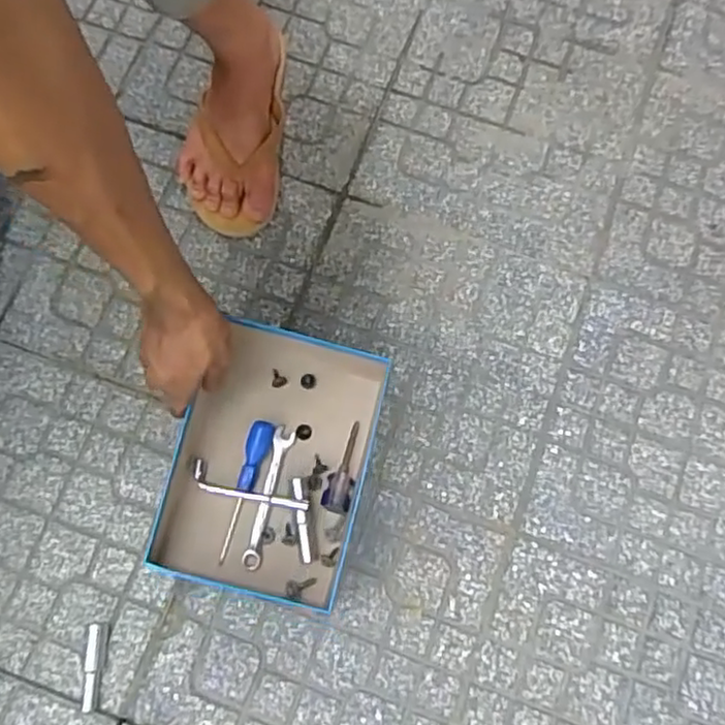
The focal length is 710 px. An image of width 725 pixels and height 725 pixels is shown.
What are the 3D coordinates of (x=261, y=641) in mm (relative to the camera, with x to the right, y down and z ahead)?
(-99, 274, 695)

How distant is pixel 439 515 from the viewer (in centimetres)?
73.4

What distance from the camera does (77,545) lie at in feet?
2.35

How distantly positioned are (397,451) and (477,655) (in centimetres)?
21.5

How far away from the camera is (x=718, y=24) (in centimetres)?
87.8

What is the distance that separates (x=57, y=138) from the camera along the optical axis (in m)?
0.39

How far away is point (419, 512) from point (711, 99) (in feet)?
1.99

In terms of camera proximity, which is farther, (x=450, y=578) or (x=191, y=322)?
(x=450, y=578)

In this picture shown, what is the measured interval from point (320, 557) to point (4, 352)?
1.333 ft

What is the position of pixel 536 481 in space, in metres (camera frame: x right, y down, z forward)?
(0.182, 0.125, 0.743)

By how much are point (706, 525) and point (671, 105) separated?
1.618ft

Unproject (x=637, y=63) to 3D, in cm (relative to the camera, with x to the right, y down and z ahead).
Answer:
(33.8, -36.7, 86.9)

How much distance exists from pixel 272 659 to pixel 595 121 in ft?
2.32

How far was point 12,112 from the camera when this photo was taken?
0.36 m

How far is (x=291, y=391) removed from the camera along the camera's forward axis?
70.5 centimetres

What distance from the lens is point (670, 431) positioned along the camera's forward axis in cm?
75.8

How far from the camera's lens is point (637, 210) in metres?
0.83

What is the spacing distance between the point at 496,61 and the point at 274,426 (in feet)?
1.74

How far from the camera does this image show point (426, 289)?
2.627ft

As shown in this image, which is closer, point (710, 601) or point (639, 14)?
point (710, 601)

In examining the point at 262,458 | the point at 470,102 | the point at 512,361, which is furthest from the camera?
the point at 470,102

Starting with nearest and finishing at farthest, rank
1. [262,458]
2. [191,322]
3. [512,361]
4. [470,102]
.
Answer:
[191,322], [262,458], [512,361], [470,102]
